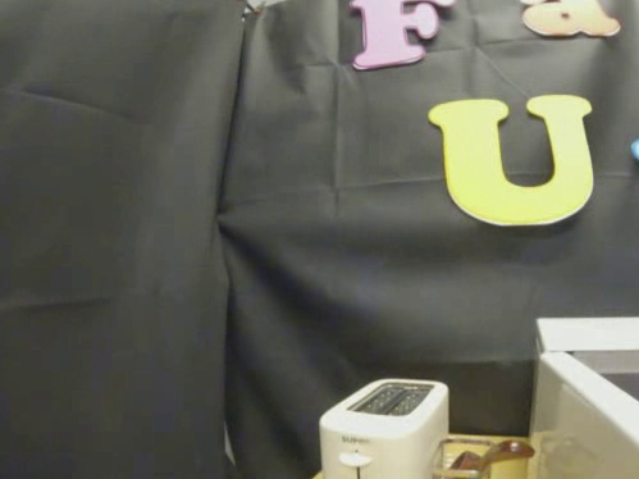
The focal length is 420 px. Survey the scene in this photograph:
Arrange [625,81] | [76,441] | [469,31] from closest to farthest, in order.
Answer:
1. [76,441]
2. [625,81]
3. [469,31]

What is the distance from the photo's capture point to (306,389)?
2.749ft

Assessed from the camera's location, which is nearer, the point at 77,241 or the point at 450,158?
the point at 77,241

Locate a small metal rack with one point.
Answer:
[464, 471]

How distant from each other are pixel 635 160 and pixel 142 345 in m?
1.055

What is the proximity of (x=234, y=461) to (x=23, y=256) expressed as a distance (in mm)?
747

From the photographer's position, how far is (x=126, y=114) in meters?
0.728

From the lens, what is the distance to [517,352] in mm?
673

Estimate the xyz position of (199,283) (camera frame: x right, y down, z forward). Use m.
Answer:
(-0.253, 0.098, 0.828)

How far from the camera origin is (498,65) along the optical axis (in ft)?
2.681

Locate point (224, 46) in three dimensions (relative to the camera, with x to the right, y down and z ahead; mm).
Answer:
(-272, -617, 1008)

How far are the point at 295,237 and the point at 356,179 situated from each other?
0.625 ft

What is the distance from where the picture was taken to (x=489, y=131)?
784mm

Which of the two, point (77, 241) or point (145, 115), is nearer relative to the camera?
point (77, 241)

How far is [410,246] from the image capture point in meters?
0.788

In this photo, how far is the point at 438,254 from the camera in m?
0.769

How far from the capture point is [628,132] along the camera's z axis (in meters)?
0.662

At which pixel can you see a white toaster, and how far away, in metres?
[382,452], 0.401 metres

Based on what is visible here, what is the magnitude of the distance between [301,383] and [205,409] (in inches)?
8.72
